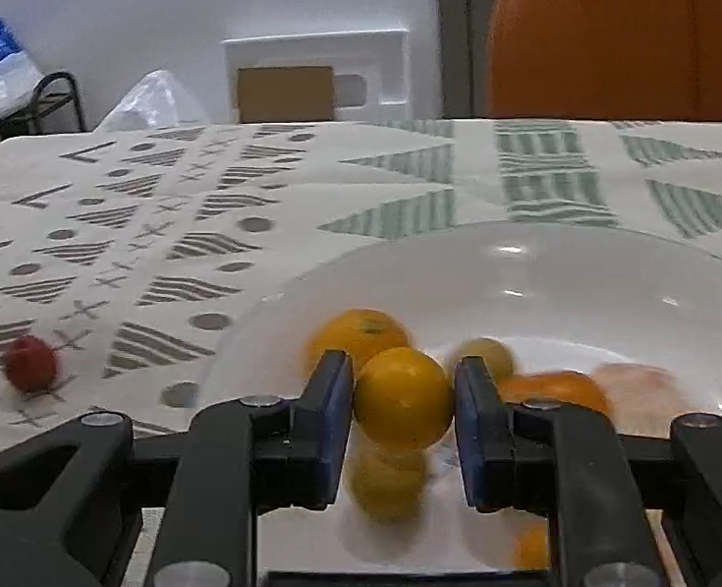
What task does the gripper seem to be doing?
Picking up or placing fruit
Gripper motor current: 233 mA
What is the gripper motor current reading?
233 mA
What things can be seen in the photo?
A black gripper, several small fruits, a white plate, a patterned tablecloth, a plastic bag and an orange-brown chair back are in view.
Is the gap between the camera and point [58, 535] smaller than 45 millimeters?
nope
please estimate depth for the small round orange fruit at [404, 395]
around 126 millimeters
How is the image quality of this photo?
The scene is evenly lit, but the picture is somewhat soft and blurry, especially around the fruit on the plate.
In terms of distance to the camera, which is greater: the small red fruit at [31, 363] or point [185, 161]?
point [185, 161]
